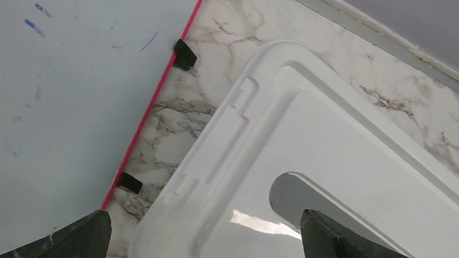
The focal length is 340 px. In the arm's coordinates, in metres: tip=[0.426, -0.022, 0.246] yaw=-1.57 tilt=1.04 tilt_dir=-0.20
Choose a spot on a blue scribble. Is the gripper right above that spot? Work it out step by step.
Blue scribble: at (32, 25)
Spot straight below the gripper: (173, 219)
Gap right in the picture ≈ -0.096 m
Gap up in the picture ≈ 0.130 m
Picture right, in the arm's axes = (cos(yaw), sin(yaw)) = (cos(-1.57), sin(-1.57)) = (0.001, -1.000)
Picture up, in the arm's axes = (-sin(yaw), cos(yaw)) = (1.000, 0.001)
Move = gap right × picture right + gap up × picture up = -0.096 × (0.001, -1.000) + 0.130 × (1.000, 0.001) = (0.130, 0.096) m
Goal = tip + move = (0.426, -0.022) + (0.130, 0.096) = (0.556, 0.074) m
Length of the move = √(0.130² + 0.096²) = 0.162 m
Lined up (within 0.02 m)? 0.162 ≥ 0.02, so no
